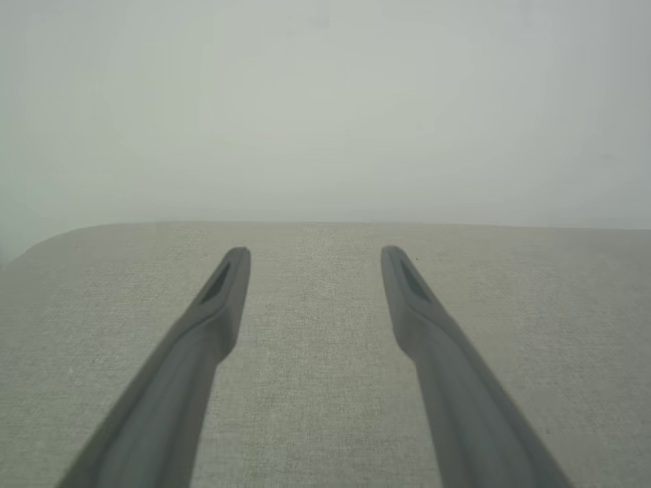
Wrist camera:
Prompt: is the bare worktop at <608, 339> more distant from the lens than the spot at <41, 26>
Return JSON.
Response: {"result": false}

